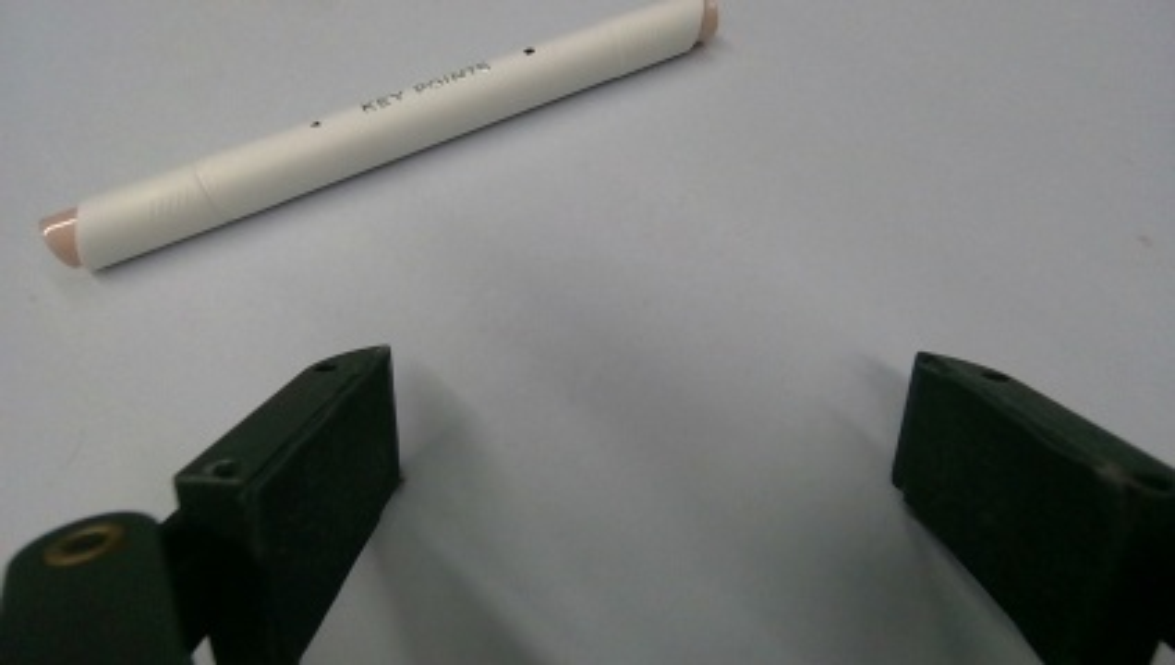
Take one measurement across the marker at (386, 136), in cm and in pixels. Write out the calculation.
Physical span ≈ 1.3 cm
Endpoints: (372, 98), (394, 158)
Apparent span = √((394 − 372)² + (158 − 98)²) = 64 px
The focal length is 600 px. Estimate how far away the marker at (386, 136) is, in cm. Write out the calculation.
Distance = focal length × physical span / apparent span = 600 × 1.3 / 64 = 12.2 cm
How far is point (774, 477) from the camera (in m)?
0.10
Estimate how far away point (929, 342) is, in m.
0.11
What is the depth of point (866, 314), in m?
0.12
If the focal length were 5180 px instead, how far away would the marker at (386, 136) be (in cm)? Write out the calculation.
Distance = focal length × physical span / apparent span = 5180 × 1.3 / 64 = 105.2 cm
